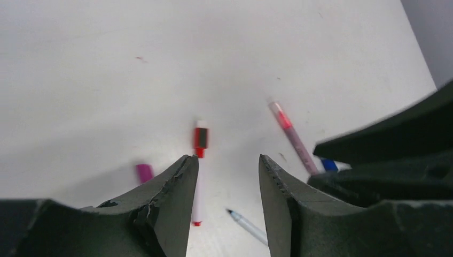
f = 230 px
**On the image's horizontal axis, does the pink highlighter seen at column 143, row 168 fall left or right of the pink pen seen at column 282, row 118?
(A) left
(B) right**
(A)

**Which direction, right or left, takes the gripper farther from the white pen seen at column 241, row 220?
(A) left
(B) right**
(A)

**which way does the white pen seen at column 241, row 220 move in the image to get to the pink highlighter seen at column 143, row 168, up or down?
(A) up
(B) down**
(A)

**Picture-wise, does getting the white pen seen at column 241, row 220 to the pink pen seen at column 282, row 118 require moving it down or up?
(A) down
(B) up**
(B)

